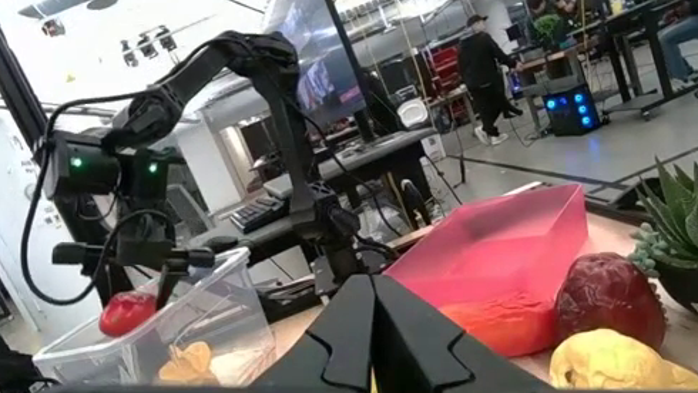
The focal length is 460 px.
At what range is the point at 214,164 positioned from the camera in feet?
15.243

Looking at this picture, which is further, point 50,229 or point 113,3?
point 113,3

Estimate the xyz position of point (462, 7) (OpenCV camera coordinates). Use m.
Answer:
(1.251, -2.094, 5.302)

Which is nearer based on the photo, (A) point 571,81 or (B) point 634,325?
(B) point 634,325

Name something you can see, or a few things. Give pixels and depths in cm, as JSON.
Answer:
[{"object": "red pepper", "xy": [128, 311], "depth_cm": 53.8}, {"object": "container", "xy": [205, 319], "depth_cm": 55.6}]

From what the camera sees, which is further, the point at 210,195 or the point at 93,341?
the point at 210,195

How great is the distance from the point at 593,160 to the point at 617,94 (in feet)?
5.444

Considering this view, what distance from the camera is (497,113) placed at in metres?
5.377

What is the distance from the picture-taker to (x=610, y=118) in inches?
188.58

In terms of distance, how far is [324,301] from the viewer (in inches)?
28.96

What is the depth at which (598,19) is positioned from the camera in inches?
177.73

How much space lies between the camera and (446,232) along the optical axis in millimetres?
693

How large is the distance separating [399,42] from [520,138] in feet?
6.005

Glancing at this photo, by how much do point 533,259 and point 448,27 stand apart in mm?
5297

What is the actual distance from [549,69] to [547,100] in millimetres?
365

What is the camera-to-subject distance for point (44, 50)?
3934 millimetres

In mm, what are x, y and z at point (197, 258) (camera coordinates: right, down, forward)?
(-187, 77, 560)

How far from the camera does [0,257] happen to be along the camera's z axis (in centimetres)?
352.8
